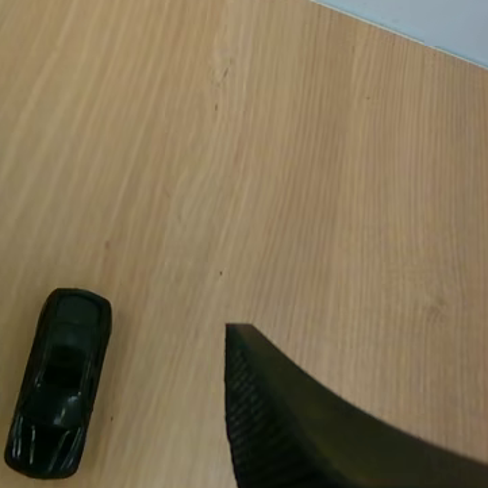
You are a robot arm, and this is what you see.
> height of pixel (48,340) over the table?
1.9 centimetres
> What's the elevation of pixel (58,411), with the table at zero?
1.9 centimetres
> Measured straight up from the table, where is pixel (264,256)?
0.0 centimetres
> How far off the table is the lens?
22.1 centimetres
